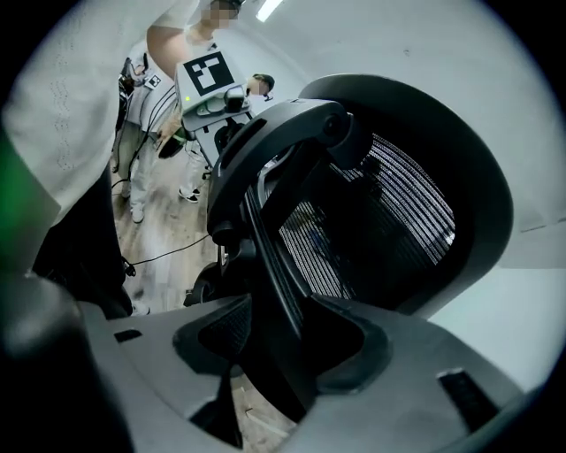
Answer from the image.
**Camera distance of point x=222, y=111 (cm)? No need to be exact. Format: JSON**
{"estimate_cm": 15}

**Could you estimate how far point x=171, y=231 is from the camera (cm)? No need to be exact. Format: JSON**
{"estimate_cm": 100}

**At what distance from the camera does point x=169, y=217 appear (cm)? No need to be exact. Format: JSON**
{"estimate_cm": 107}

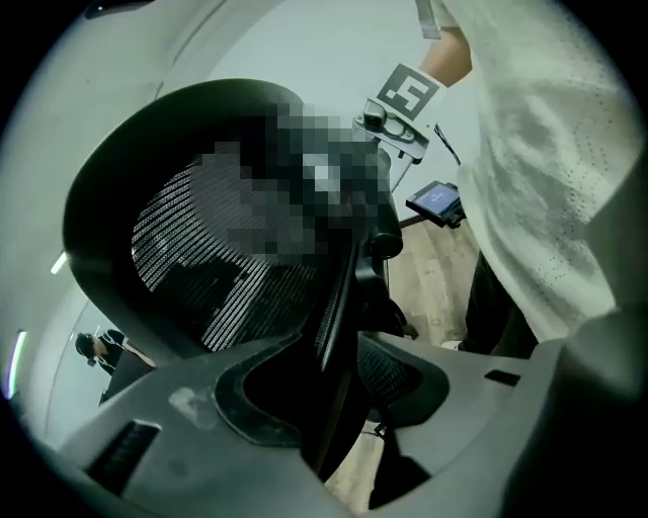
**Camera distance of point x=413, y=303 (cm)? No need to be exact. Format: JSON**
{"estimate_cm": 100}

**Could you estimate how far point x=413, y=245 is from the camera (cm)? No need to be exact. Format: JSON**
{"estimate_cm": 133}

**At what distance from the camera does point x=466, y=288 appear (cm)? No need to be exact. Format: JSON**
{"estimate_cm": 82}

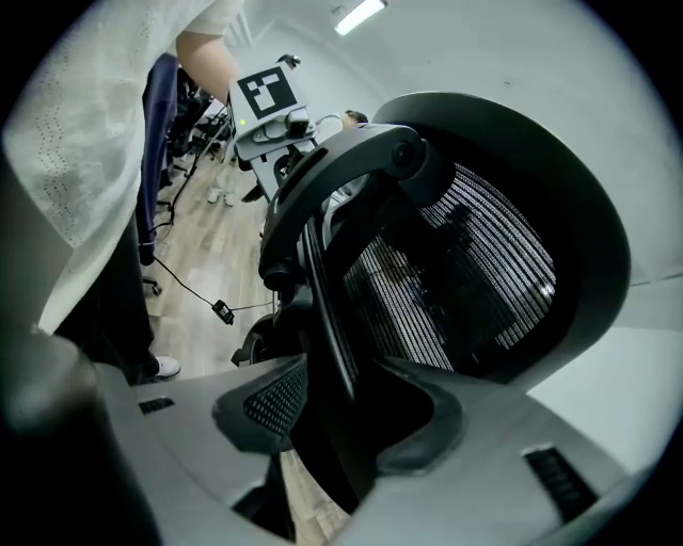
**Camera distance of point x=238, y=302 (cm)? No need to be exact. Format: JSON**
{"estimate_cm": 105}

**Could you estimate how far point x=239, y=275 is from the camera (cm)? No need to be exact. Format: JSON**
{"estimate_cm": 119}

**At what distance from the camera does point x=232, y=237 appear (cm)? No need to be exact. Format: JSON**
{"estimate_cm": 137}

